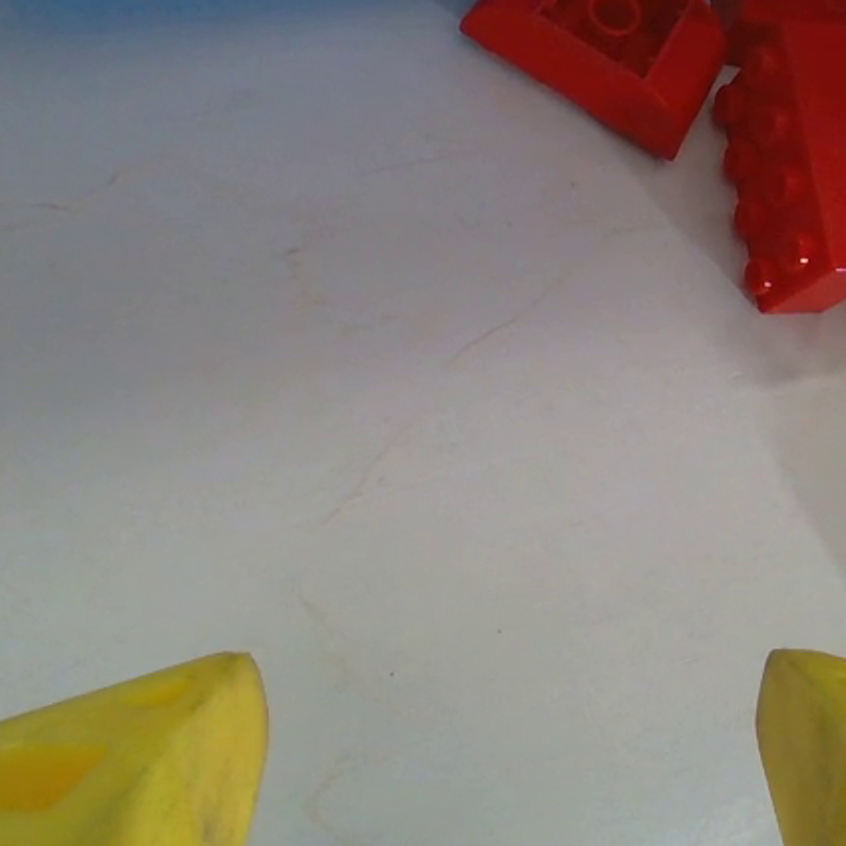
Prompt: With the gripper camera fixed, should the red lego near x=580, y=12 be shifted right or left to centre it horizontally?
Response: Left

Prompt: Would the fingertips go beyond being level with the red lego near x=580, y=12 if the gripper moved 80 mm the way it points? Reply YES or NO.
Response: NO

